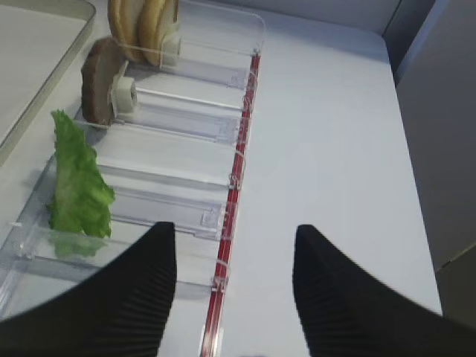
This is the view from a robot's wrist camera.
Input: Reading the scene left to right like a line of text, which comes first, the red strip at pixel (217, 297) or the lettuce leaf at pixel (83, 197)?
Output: the lettuce leaf
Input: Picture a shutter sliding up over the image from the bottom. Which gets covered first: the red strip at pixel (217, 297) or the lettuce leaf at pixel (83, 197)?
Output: the red strip
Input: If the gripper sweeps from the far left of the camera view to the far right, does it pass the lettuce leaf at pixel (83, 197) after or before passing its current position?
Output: before
